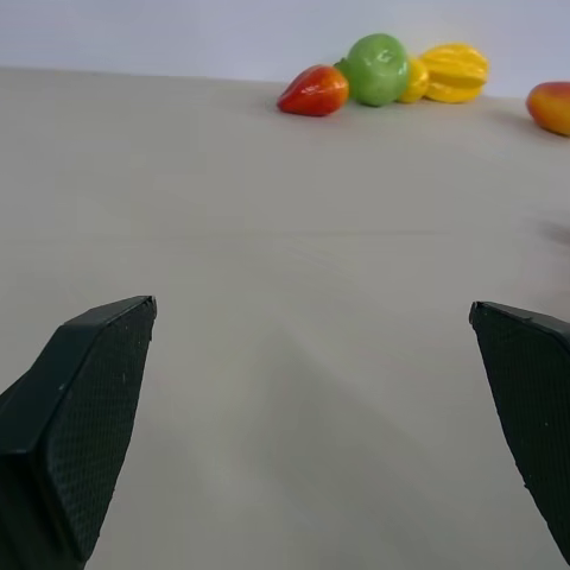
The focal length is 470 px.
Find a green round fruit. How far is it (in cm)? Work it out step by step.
Pixel: (378, 70)
Edges: (363, 38), (390, 103)
Apparent span = √((390 - 363)² + (103 - 38)²) = 70 px
Physical span ≈ 8.1 cm
Distance = focal length · physical span / apparent span = 470 · 8.1 / 70 = 54.4 cm
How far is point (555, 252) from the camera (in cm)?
29.7
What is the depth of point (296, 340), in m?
0.195
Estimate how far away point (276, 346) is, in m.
0.190
